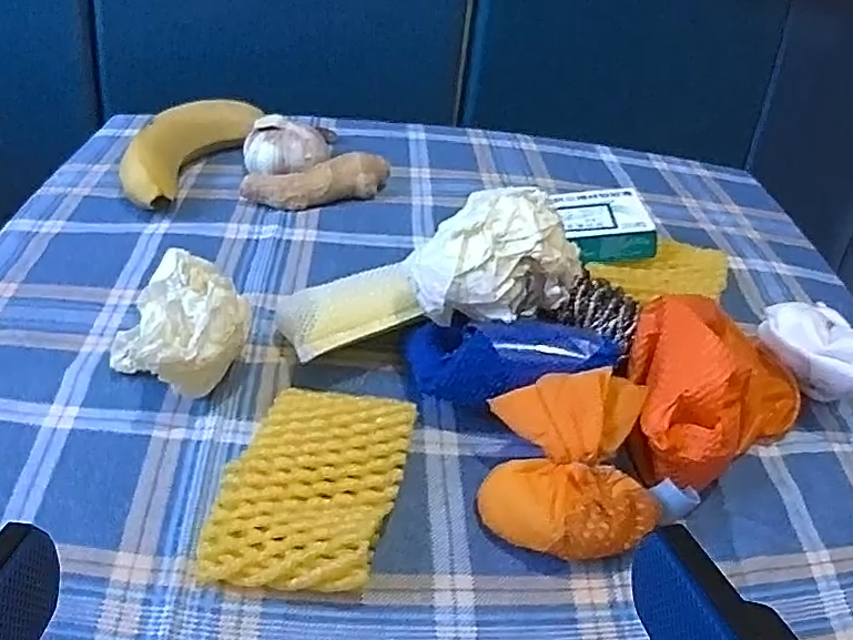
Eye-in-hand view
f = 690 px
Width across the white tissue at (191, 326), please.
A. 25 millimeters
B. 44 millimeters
B. 44 millimeters
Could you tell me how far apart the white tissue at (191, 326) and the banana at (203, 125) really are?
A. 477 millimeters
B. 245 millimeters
B. 245 millimeters
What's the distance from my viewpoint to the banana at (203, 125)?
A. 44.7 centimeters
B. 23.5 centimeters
A. 44.7 centimeters
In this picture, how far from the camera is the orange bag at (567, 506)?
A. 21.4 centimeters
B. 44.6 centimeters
A. 21.4 centimeters
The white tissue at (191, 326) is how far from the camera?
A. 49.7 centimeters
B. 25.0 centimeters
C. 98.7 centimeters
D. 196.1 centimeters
B. 25.0 centimeters
